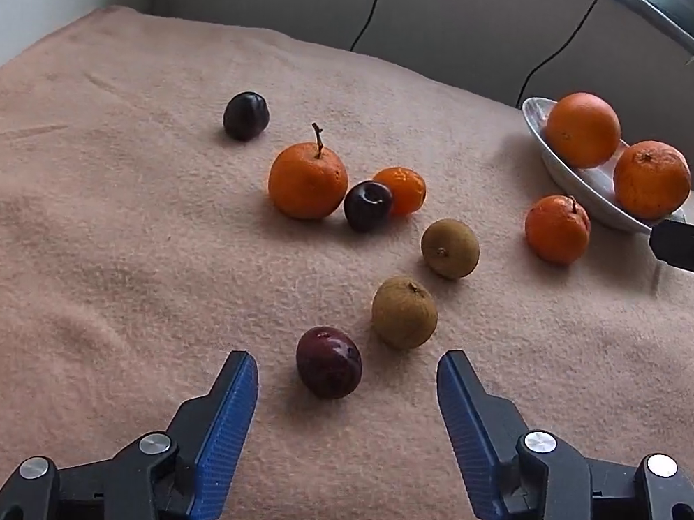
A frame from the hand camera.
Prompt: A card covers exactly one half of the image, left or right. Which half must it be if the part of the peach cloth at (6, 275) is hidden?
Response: left

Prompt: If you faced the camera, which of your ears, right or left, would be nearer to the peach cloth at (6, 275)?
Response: right

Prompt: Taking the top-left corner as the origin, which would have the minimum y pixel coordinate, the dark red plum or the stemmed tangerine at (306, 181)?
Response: the stemmed tangerine

